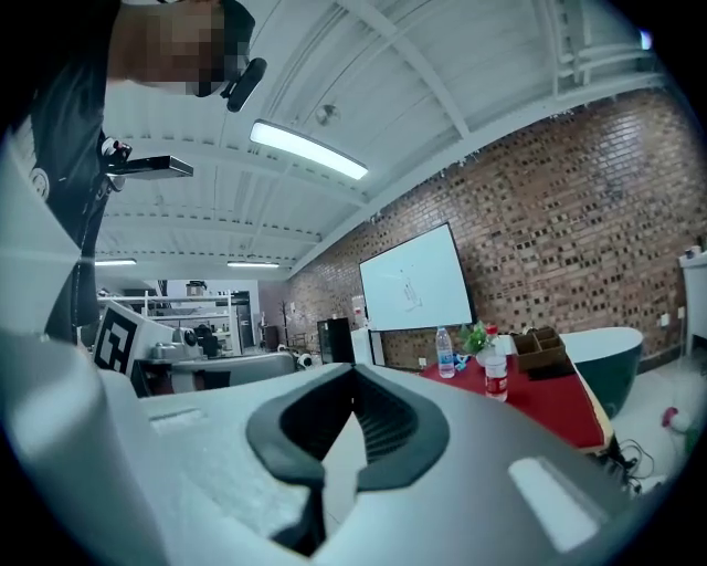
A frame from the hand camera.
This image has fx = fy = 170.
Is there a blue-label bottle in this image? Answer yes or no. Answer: yes
